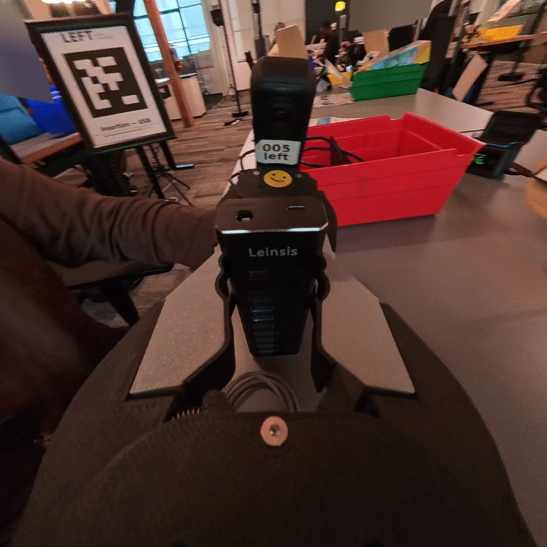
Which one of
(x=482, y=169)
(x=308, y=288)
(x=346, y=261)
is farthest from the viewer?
(x=482, y=169)

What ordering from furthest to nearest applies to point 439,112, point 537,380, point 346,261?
1. point 439,112
2. point 346,261
3. point 537,380

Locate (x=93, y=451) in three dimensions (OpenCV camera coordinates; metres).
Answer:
(-0.039, 0.039, 0.050)

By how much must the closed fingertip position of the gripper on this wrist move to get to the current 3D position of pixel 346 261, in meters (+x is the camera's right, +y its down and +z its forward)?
(0.101, -0.002, 0.163)

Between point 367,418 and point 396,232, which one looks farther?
point 396,232

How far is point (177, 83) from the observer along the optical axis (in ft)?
13.889

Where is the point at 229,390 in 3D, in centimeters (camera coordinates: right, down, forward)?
(-4.1, 10.8, 21.3)

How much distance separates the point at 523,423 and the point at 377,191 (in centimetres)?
27.7

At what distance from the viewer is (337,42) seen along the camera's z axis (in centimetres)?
359.8

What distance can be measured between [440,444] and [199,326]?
7.2 cm

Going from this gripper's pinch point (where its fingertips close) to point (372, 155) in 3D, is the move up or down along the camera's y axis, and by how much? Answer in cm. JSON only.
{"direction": "up", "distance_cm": 22.7}

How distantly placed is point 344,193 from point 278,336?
243mm

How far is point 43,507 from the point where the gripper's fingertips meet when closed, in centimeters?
13.1

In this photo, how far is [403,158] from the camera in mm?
288

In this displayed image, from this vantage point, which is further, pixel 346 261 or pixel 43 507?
pixel 346 261

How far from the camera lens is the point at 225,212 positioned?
10.7cm

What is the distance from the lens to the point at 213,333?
0.255 ft

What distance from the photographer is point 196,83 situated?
495.9 centimetres

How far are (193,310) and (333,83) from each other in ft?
5.853

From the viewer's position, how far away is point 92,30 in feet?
1.963

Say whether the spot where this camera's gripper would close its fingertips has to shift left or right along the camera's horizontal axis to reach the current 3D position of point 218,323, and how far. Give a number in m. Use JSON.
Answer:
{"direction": "left", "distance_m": 0.019}

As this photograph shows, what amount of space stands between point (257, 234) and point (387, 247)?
11.11 inches

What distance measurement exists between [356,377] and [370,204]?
329 mm

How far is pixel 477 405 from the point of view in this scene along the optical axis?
18.2 centimetres

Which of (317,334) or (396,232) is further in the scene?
(396,232)

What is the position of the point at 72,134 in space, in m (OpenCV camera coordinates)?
(-1.219, -0.844, 1.390)

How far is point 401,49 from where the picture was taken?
0.956 m
